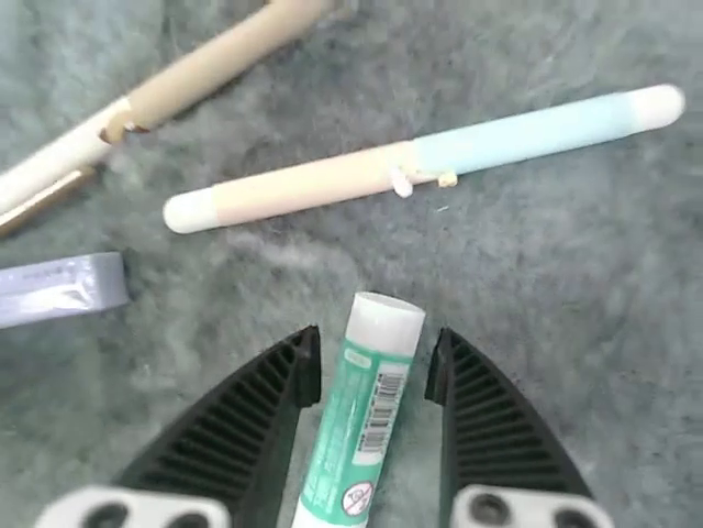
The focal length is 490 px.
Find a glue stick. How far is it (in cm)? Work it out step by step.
Position in the image: (369, 424)
Edges: (325, 408), (393, 426)
Apparent size = sqrt((393 - 325)^2 + (426 - 408)^2) = 70 px
Physical size ≈ 1.9 cm
Depth = focal length * physical size / apparent size = 490 * 1.9 / 70 = 13.3 cm
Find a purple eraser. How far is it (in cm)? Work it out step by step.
Position in the image: (55, 290)
Edges: (55, 259), (65, 316)
Apparent size = sqrt((65 - 55)^2 + (316 - 259)^2) = 58 px
Physical size ≈ 1.6 cm
Depth = focal length * physical size / apparent size = 490 * 1.6 / 58 = 13.5 cm
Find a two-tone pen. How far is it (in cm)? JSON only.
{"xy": [427, 153], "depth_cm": 13.5}
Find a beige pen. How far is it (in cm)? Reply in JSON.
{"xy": [187, 73], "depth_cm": 14.2}
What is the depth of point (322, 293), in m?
0.147
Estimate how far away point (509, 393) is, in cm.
10.6
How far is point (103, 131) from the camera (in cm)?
14.6
